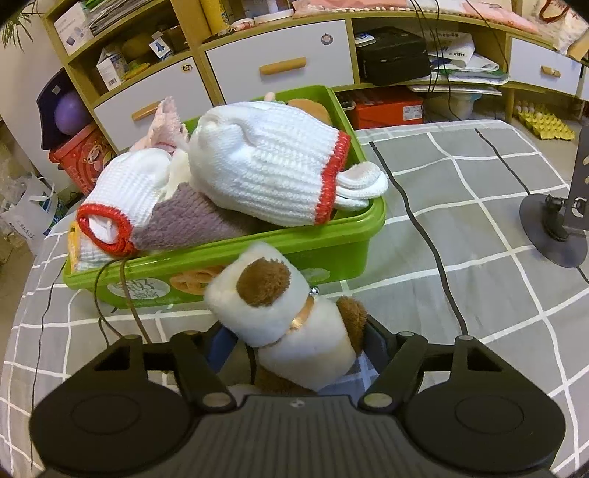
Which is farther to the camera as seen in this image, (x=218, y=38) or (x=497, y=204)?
(x=218, y=38)

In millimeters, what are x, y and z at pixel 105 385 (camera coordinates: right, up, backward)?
(-48, -33, -51)

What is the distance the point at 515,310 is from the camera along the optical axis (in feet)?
0.48

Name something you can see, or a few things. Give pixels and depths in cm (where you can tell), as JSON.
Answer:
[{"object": "black stand", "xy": [560, 228]}, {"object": "green box", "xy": [331, 239], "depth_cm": 14.0}]

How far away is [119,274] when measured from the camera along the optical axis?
0.16 meters

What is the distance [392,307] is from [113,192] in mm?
201

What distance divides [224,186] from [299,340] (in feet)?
0.25

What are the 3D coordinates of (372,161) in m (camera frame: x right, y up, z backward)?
(0.077, 0.095, -0.259)

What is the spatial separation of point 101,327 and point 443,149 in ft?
1.26

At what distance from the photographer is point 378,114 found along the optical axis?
2.383 feet

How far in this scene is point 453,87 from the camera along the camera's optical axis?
1.995ft

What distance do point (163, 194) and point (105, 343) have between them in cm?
14.9

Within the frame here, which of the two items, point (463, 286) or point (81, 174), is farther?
point (81, 174)

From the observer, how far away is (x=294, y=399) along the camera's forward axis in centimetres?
5.7

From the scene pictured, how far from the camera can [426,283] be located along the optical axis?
17.4 centimetres

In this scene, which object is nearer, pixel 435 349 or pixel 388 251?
pixel 435 349

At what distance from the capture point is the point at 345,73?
62.2 cm

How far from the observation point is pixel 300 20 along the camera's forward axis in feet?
1.63
